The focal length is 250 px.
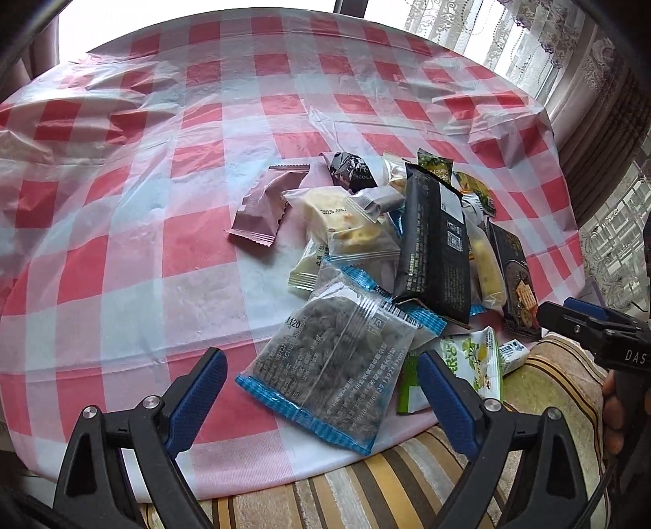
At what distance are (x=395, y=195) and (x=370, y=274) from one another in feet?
0.217

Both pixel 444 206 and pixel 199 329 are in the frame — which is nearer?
pixel 199 329

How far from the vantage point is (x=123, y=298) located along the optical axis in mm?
138

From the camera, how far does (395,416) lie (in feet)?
0.439

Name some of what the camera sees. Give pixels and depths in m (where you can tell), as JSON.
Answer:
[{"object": "mauve sachet", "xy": [265, 204], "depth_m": 0.168}, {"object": "red-checked tablecloth", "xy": [163, 163], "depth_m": 0.204}, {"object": "clear blue-edged packet", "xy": [333, 366]}]

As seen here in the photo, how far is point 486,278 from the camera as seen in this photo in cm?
16.6

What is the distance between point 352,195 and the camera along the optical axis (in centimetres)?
15.9

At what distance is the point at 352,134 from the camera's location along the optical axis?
27.5 cm

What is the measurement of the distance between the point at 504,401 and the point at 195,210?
273 mm

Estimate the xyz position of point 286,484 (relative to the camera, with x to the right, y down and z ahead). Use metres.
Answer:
(-0.019, 0.110, 0.103)

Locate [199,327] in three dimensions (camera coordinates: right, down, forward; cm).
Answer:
(-7.6, 2.9, 14.1)

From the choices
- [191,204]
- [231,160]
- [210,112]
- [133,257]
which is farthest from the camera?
[210,112]

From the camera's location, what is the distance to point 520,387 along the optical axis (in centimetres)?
12.7

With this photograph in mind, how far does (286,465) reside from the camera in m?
0.111

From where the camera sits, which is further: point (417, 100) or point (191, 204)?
point (417, 100)

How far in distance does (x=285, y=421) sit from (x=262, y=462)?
29mm

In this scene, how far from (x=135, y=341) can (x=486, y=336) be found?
0.239 metres

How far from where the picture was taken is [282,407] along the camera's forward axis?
12.1 cm
